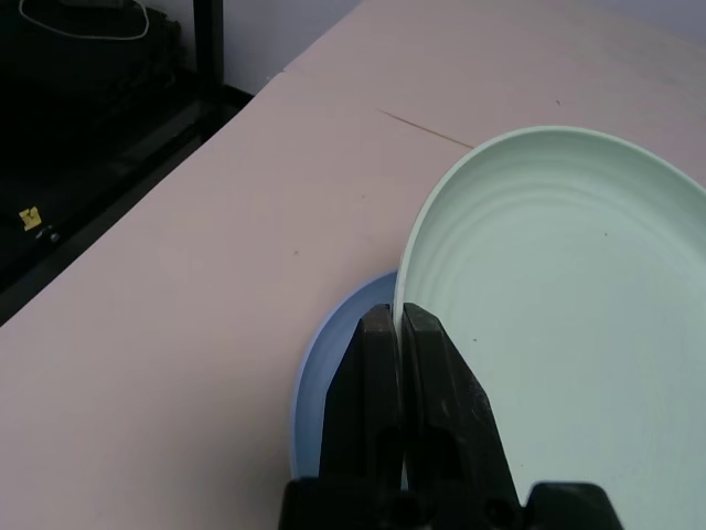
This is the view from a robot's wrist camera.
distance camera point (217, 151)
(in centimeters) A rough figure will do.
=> 31 cm.
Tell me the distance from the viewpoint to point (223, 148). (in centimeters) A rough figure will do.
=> 32 cm.
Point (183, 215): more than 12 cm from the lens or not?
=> Yes.
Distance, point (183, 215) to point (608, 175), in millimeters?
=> 229 mm.
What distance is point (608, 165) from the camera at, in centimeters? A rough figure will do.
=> 17 cm.
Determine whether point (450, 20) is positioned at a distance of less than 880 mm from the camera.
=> Yes.
